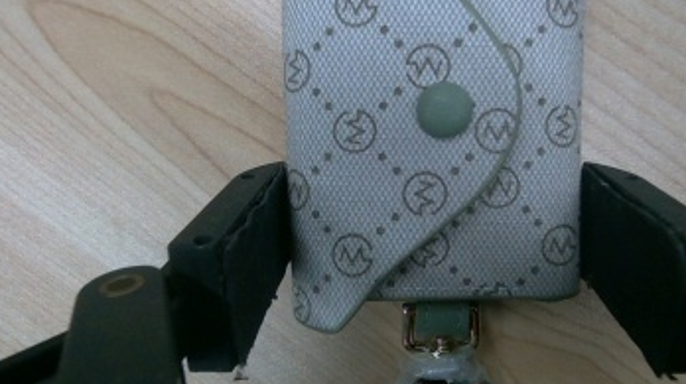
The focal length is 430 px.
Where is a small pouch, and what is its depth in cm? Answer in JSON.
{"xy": [432, 10], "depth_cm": 7.1}
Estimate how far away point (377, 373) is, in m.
0.11
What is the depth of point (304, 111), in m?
0.07
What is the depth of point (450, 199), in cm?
7.4
